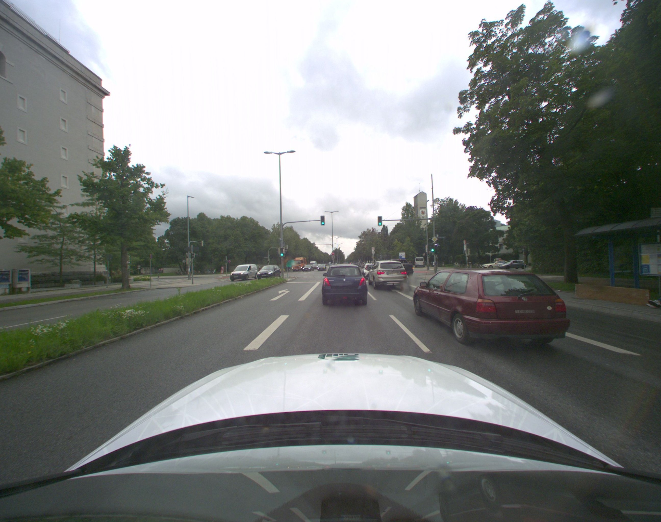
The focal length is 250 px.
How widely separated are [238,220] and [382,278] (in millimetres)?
59417

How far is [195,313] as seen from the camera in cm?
771

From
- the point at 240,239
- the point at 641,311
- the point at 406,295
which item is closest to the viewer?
the point at 641,311

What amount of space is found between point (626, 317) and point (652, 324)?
2.99 feet

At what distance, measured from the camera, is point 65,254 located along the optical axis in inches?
781

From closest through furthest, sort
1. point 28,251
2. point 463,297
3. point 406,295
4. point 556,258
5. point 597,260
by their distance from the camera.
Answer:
point 463,297 → point 406,295 → point 597,260 → point 556,258 → point 28,251

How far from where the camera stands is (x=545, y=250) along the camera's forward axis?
774 inches

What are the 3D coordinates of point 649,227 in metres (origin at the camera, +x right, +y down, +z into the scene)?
(8.98, -0.91, 7.06)

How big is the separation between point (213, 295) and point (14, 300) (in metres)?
14.5

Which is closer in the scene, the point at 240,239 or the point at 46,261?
the point at 46,261

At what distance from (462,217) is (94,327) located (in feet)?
205

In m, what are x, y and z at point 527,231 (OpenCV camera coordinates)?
(15.54, -2.28, 19.99)

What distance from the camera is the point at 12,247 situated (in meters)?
20.3

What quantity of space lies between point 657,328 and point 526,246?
65.4 ft

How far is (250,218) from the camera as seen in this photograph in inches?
2614

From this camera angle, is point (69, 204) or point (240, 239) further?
point (240, 239)

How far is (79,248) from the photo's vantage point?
1008 inches

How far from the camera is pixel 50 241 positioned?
20491 mm

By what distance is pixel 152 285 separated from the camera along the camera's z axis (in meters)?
23.4

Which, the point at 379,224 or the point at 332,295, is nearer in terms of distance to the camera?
the point at 332,295

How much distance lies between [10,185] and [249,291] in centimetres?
1102

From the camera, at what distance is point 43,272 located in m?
22.3

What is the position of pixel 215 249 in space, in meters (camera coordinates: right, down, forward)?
(-28.12, -2.28, 58.32)
